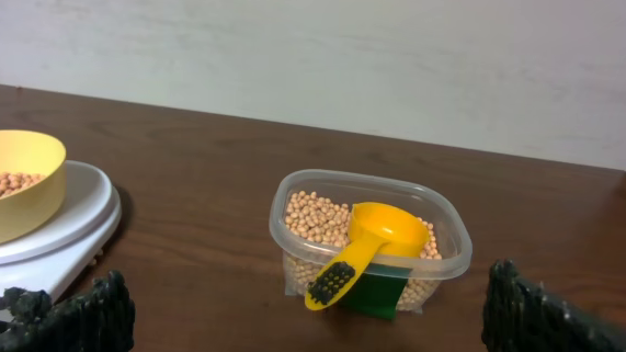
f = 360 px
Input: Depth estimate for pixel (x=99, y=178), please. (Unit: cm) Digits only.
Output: 34.7
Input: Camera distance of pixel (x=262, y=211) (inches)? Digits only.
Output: 15.8
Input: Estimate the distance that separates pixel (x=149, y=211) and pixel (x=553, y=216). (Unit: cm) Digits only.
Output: 50.1
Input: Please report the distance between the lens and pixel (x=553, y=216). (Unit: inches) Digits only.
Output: 18.7
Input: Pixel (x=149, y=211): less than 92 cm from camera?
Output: yes
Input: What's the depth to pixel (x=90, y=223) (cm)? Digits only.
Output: 29.7
